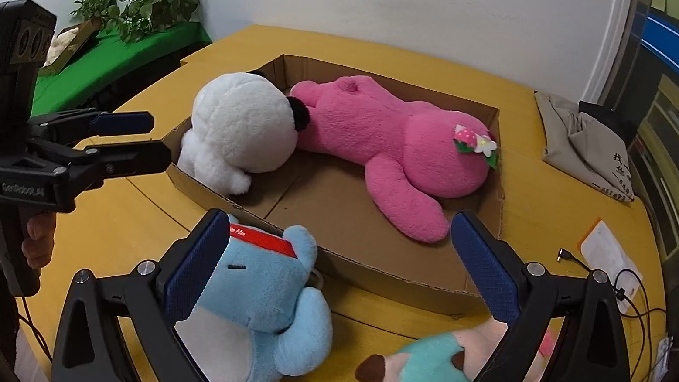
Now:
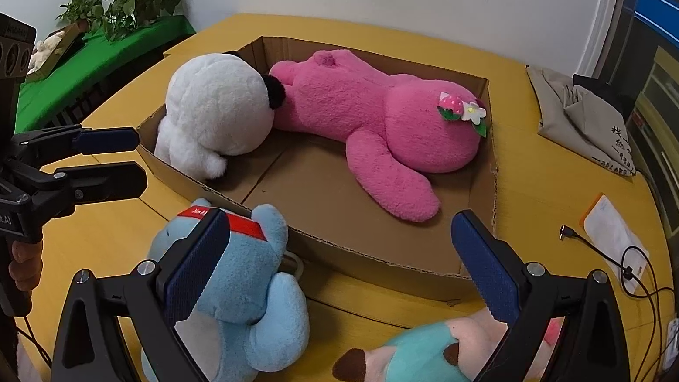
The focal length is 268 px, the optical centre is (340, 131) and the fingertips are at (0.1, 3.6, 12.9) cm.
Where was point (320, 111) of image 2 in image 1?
[343, 136]
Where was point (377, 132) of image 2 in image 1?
[395, 158]
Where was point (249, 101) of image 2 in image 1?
[276, 124]
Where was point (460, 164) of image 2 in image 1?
[470, 190]
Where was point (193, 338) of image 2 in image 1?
[227, 347]
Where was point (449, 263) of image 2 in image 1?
[457, 280]
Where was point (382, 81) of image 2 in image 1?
[401, 109]
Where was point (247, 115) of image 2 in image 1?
[274, 137]
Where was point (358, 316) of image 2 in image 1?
[372, 327]
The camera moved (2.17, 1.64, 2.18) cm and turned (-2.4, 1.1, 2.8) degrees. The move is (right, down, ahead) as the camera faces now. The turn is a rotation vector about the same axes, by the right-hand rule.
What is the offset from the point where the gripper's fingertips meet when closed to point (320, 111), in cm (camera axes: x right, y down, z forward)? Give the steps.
In image 1: (343, 136)
Lens distortion: small
With the camera's turn undone = (343, 136) rotated by (2.4, -1.1, -2.8) degrees = (338, 125)
Parallax in x = 338 - 320 = 18 px
Pixels from centre = 338 - 340 = -2 px
Depth = (focal length * move right - pixels from centre * move ahead) / parallax = (268 * 2.17 - (-2) * 2.18) / 18 = (581.56 - (-4.36)) / 18 = 585.92 / 18 = 32.6 cm
Right of the camera = (x - centre x) * depth / focal length = (320 - 340) * 32.6 / 268 = -2.4 cm
Down from the camera = (y - centre y) * depth / focal length = (111 - 131) * 32.6 / 268 = -2.4 cm
From the fingertips = (right, down, depth) - fingertips = (-2.4, -2.4, 32.6) - (0.1, 3.6, 12.9) = (-2.5, -6.0, 19.7) cm
If I closed now, would that point be between the fingertips? no
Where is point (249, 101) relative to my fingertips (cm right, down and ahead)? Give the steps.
In image 1: (276, 124)
Lens distortion: too large to triangulate
Depth ~ 29.9 cm
Right of the camera ~ -10.7 cm
Down from the camera ~ -3.4 cm
From the fingertips = (right, down, depth) - fingertips = (-10.7, -3.4, 29.9) - (0.1, 3.6, 12.9) = (-10.8, -7.0, 17.0) cm
If I closed now, would that point be between the fingertips? no
